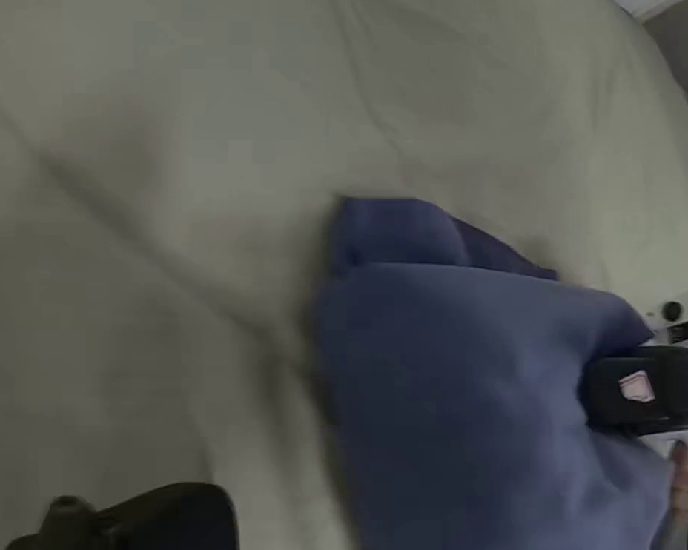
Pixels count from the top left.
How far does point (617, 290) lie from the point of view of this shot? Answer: 294 millimeters
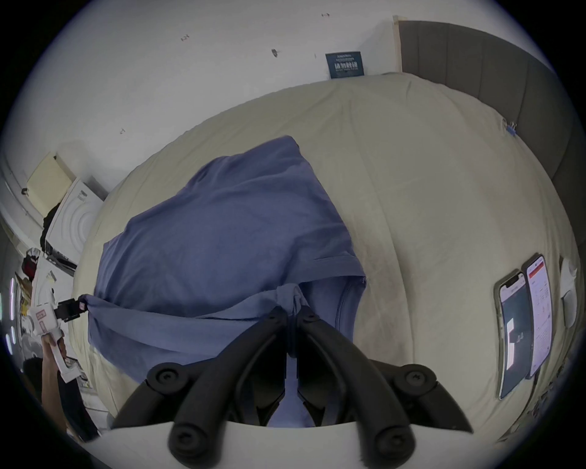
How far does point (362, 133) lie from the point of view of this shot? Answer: 241 millimeters
